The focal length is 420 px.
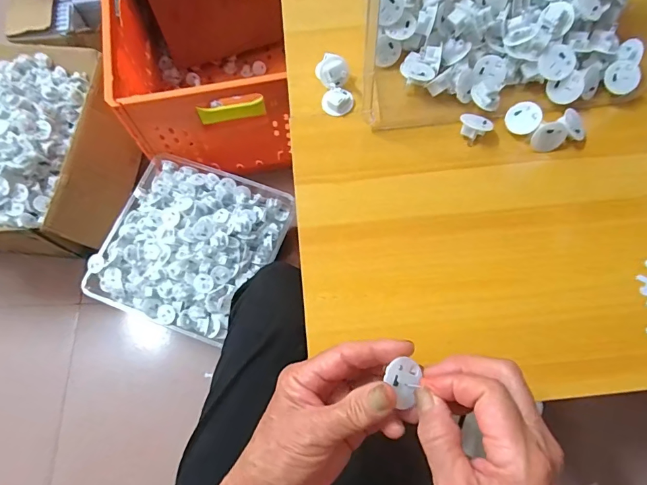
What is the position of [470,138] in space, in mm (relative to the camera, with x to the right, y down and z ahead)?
(149, -106, 426)

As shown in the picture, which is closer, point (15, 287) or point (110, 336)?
point (110, 336)

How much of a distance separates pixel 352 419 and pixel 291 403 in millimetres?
46

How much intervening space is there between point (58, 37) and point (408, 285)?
3.273 feet

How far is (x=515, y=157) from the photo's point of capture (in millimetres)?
425

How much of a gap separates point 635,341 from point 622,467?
60.8cm

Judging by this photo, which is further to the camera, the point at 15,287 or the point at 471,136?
the point at 15,287

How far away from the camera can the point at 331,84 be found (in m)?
0.441

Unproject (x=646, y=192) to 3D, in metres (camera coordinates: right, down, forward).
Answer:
(0.313, -0.048, 0.407)

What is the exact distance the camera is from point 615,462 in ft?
2.579

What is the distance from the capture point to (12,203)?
776 mm

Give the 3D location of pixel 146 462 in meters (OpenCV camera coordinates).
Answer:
(-0.359, 0.447, 0.854)

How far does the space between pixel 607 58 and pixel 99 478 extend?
1.048m

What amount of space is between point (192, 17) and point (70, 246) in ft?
1.797

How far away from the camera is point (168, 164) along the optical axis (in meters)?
0.854

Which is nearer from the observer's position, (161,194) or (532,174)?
(532,174)

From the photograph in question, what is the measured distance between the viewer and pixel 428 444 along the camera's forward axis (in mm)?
250

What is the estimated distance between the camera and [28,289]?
1.030 metres

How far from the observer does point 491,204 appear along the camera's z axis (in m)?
0.411

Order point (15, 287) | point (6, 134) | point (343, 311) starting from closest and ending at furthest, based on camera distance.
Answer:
point (343, 311) → point (6, 134) → point (15, 287)

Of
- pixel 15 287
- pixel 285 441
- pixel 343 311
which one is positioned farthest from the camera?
pixel 15 287

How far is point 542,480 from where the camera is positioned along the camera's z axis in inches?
8.41

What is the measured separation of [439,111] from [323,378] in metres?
0.306
